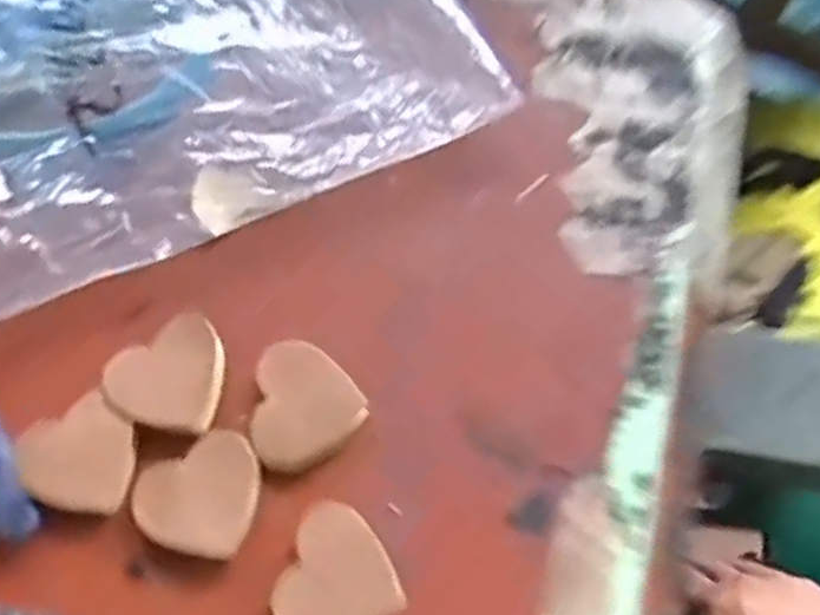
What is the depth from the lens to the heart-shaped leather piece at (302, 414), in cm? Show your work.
Opposite edges: (295, 339), (295, 473)
Physical size across the view ≈ 3.8 cm
Size in the image = 473 - 339 = 134 px
Focal length ≈ 940 px
Distance = focal length × physical size / size in the image = 940 × 3.8 / 134 = 26.7 cm
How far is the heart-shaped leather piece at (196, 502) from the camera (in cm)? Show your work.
Opposite edges: (217, 428), (216, 560)
Physical size across the view ≈ 3.6 cm
Size in the image = √((217 - 216)² + (560 - 428)²) = 132 px
Distance = focal length × physical size / size in the image = 940 × 3.6 / 132 = 25.6 cm
